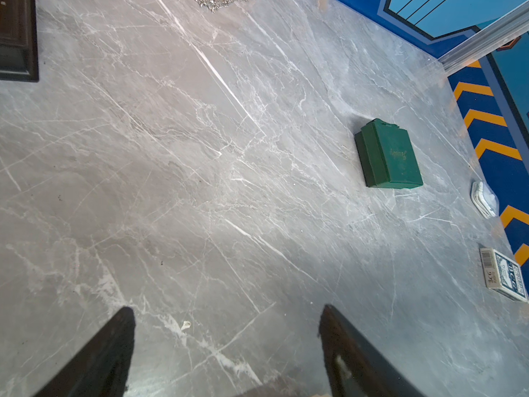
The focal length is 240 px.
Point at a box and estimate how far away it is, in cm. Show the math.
Position in the image: (382, 140)
Edges: (376, 118), (395, 188)
Apparent size = √((395 − 376)² + (188 − 118)²) = 73 px
Real size ≈ 9.7 cm
Depth = focal length × real size / apparent size = 240 × 9.7 / 73 = 31.9 cm
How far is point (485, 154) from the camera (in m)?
0.615
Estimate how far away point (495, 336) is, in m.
0.392
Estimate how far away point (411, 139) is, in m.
0.458
